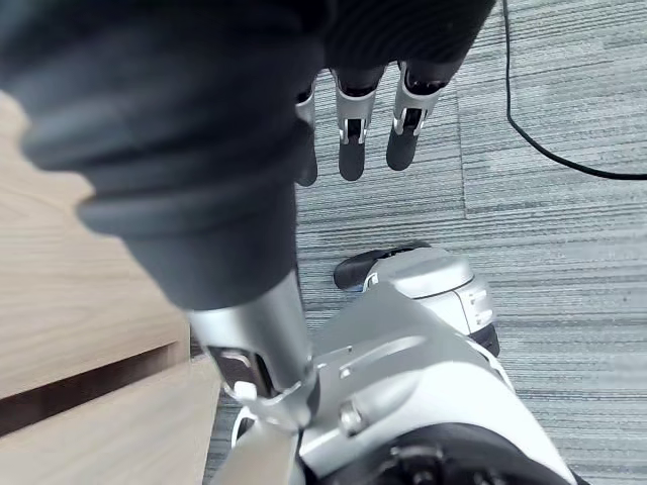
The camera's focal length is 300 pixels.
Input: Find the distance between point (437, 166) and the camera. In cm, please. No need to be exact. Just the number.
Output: 58
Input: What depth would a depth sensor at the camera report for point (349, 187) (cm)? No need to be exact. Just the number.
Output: 62
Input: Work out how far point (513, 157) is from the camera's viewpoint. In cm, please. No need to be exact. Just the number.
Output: 54
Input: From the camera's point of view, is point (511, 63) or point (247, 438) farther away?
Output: point (511, 63)
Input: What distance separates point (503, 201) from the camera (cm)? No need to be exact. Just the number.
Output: 54
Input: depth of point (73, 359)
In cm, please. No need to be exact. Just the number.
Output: 43
